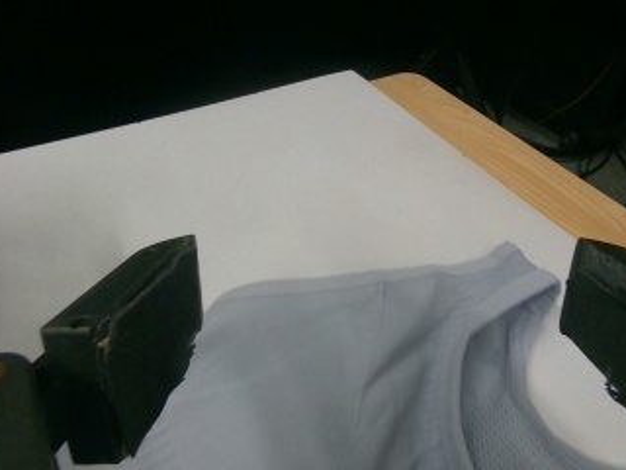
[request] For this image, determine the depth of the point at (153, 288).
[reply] The distance from the camera to the point at (153, 288) is 7.3 centimetres.
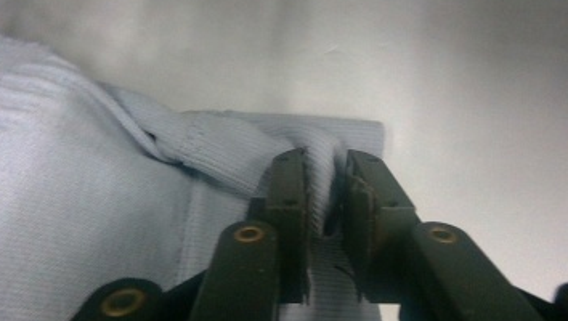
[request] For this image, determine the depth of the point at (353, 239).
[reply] The distance from the camera to the point at (353, 239) is 8.5 centimetres.
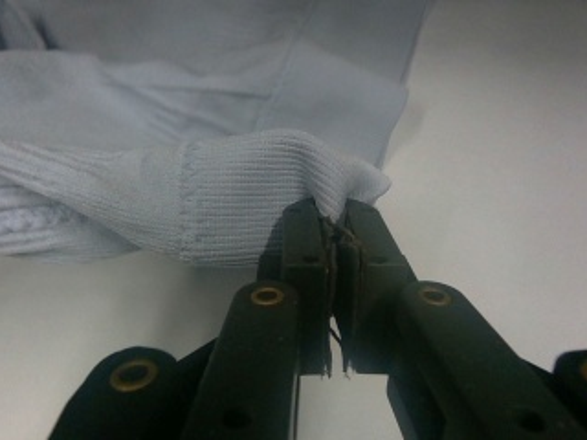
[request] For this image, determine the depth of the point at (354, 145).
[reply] The distance from the camera to the point at (354, 145) is 18.6 centimetres.
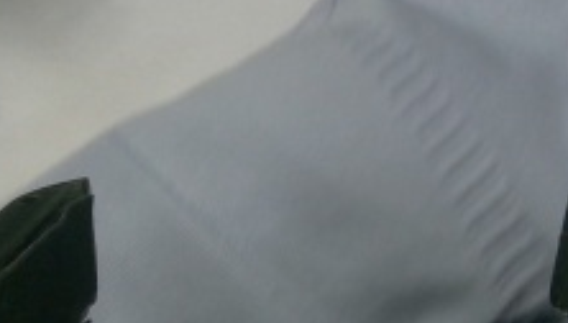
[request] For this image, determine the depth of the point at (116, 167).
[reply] The distance from the camera to the point at (116, 167) is 20.3 centimetres.
